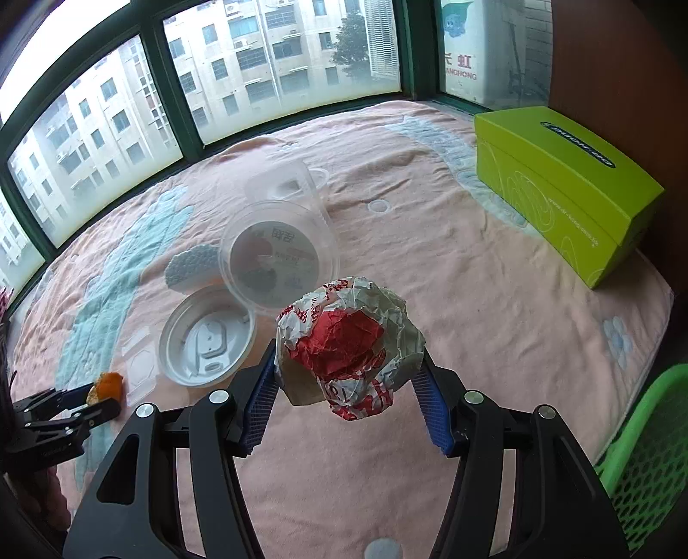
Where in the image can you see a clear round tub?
(277, 257)

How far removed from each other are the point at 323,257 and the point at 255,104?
1.761 feet

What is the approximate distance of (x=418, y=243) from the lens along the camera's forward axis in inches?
9.18

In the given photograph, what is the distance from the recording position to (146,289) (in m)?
0.26

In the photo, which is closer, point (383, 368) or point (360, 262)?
point (383, 368)

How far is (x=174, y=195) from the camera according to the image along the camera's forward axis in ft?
1.36

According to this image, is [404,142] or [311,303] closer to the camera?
[311,303]

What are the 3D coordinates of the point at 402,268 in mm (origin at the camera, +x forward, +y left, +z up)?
(217, -47, 8)

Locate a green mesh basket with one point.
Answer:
(645, 464)

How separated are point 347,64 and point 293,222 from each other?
0.59m

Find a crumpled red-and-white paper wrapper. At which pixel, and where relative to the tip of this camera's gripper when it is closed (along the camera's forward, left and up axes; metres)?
(348, 344), offset (-0.046, 0.001, 0.015)

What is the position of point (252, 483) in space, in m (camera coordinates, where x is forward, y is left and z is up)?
(0.122, 0.059, -0.130)

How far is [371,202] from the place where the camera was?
0.29 metres

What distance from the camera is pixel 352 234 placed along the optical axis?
0.838 feet

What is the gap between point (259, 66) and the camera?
0.45m

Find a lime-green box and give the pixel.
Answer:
(567, 189)

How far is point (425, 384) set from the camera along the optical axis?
0.09 meters

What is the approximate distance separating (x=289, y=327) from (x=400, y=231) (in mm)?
180

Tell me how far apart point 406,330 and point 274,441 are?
11.9 cm

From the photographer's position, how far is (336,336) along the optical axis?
83 millimetres

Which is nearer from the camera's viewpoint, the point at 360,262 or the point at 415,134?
the point at 360,262
